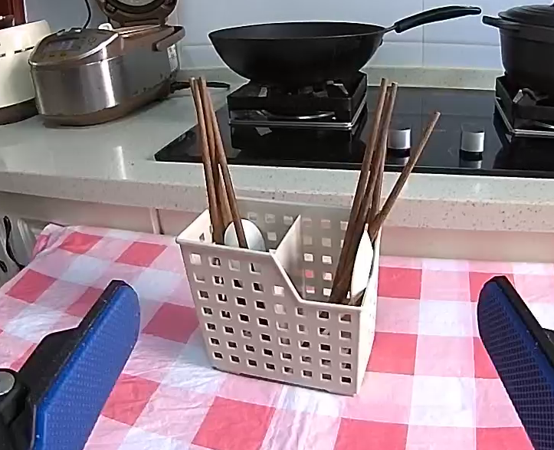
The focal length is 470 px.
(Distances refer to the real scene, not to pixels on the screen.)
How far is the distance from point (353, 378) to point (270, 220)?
156 mm

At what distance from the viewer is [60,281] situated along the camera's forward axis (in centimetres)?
57.6

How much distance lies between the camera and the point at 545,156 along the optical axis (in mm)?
575

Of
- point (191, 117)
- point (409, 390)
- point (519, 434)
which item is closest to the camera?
point (519, 434)

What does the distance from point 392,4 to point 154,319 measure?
0.831 m

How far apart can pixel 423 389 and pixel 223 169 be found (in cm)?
26.0

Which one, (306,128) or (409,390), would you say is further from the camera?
(306,128)

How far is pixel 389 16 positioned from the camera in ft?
3.146

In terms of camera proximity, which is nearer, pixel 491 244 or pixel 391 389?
pixel 391 389

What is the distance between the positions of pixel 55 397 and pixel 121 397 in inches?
14.30

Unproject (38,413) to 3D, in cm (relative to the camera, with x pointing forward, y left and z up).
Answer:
(7.7, 4.5, -3.7)

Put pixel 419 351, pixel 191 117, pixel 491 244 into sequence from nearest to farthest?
pixel 419 351 < pixel 491 244 < pixel 191 117

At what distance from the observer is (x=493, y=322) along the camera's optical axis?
11.0cm

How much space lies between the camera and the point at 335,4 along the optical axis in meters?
0.979

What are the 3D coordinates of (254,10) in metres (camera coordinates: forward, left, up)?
(1.036, 0.058, 0.503)

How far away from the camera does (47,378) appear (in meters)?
0.085

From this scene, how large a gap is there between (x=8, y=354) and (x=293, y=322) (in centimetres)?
32.9

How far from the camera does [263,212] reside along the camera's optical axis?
0.421m

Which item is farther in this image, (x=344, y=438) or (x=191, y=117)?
(x=191, y=117)

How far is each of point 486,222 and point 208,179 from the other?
313 millimetres

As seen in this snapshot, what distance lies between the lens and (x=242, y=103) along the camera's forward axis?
76.2cm

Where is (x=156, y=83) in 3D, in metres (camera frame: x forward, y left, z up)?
(0.946, 0.257, 0.291)

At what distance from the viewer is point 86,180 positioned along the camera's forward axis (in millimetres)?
641
